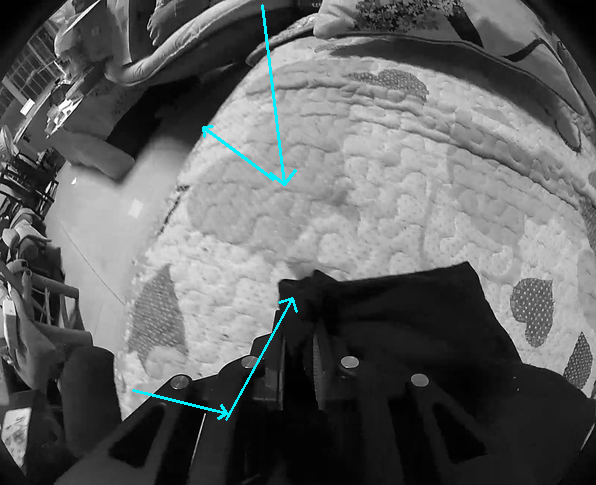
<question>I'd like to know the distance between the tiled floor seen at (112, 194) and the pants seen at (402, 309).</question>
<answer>around 1198 millimeters</answer>
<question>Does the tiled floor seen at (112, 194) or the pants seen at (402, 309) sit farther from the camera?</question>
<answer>the tiled floor</answer>
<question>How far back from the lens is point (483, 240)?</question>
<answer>around 126 millimeters</answer>
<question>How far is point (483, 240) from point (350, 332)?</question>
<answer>around 120 millimeters</answer>
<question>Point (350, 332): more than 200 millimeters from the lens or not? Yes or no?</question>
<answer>no</answer>
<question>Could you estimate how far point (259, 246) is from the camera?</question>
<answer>around 154 millimeters</answer>
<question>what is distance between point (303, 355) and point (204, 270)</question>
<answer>around 99 millimeters</answer>
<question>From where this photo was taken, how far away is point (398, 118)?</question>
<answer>around 160 millimeters</answer>
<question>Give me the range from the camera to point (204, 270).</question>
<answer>around 160 millimeters</answer>
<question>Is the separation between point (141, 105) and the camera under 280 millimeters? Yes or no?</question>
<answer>no</answer>
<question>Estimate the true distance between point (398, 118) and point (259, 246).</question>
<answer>around 162 millimeters</answer>
